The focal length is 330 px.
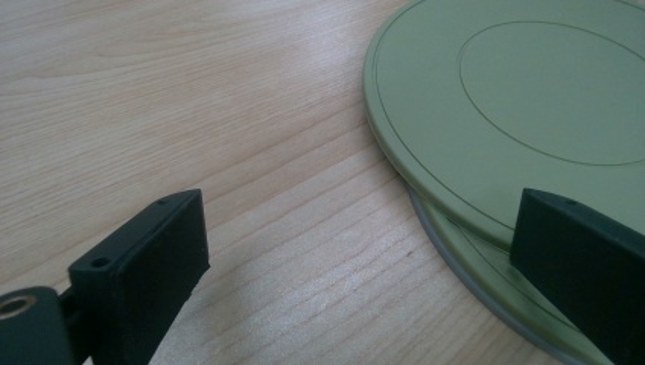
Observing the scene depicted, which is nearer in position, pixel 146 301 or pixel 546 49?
pixel 146 301

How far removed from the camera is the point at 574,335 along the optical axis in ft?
0.264

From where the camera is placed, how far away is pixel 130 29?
0.181 meters

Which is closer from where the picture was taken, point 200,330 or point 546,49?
point 200,330

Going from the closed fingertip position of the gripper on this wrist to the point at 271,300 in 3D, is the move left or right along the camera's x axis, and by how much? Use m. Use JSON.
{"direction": "left", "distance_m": 0.026}

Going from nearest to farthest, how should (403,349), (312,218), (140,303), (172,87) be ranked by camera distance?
1. (140,303)
2. (403,349)
3. (312,218)
4. (172,87)

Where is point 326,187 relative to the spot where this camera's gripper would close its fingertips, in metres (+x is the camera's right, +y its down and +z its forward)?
(-0.008, -0.005, 0.015)

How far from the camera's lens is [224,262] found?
0.114m

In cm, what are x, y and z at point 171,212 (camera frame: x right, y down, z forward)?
(-3.3, 0.6, 7.3)

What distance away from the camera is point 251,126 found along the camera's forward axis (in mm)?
144

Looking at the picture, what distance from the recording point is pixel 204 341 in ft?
0.332

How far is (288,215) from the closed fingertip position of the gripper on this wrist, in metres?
0.025

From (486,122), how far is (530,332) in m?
0.067

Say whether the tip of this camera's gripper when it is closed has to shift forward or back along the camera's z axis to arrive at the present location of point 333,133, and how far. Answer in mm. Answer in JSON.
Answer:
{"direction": "forward", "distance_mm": 29}

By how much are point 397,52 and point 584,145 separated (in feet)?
0.246

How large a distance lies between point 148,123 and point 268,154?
2.26 inches

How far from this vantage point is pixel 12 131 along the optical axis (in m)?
0.144

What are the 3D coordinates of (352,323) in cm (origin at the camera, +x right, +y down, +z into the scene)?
(0.9, 4.4, 10.4)

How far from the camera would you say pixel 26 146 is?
0.139m

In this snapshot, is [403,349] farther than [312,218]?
No

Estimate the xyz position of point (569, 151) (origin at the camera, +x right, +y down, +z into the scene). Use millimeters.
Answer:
(79, -10, 105)

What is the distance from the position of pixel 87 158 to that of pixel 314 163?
94 mm

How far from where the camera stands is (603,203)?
3.78 inches

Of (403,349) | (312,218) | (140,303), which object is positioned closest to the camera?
(140,303)

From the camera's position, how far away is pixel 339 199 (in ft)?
0.415

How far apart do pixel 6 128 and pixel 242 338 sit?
0.466 feet
